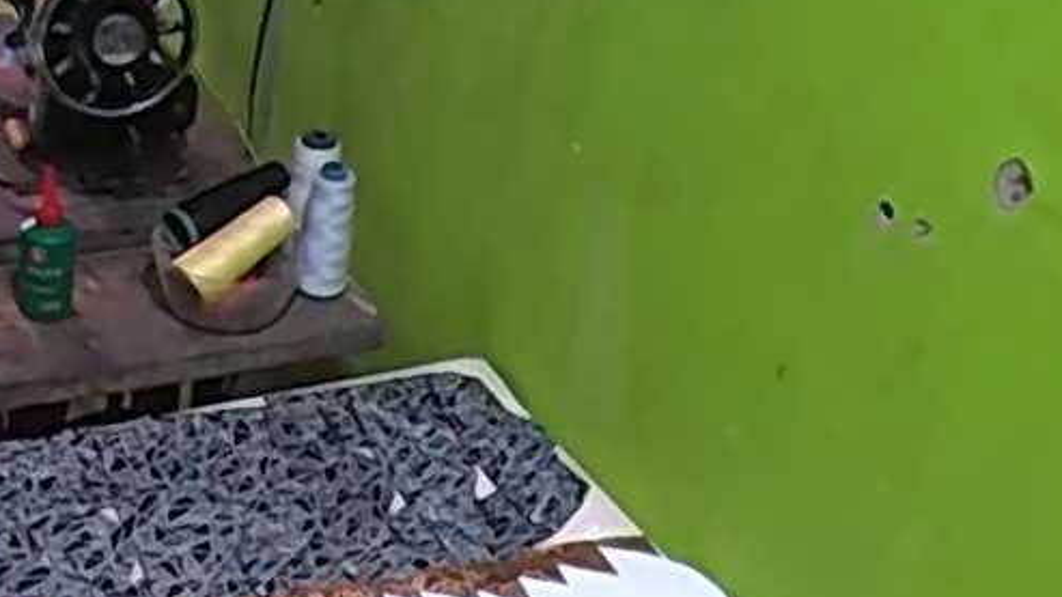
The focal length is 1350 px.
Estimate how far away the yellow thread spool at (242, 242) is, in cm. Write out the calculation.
Endpoints: (187, 283), (292, 212)
Physical size ≈ 10.1 cm
Size in pixels = √((292 − 187)² + (283 − 212)²) = 127 px
Distance = focal length × physical size / size in pixels = 1350 × 10.1 / 127 = 107.4 cm
